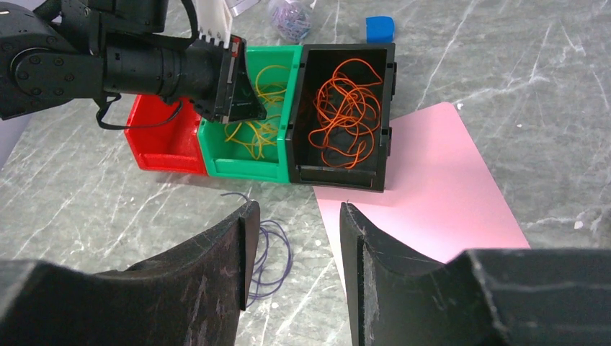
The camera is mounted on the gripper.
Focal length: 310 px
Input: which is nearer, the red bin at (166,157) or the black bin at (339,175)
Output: the black bin
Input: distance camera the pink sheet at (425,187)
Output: approx. 40.0 centimeters
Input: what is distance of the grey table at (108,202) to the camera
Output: approx. 50.1 centimeters
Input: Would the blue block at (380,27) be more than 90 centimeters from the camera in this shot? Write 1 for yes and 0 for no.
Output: 0
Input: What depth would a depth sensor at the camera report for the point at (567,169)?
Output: approx. 37.1 centimeters
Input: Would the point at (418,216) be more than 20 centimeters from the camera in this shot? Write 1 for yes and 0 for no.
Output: 1
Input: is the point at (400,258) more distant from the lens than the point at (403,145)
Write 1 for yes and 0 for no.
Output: 0
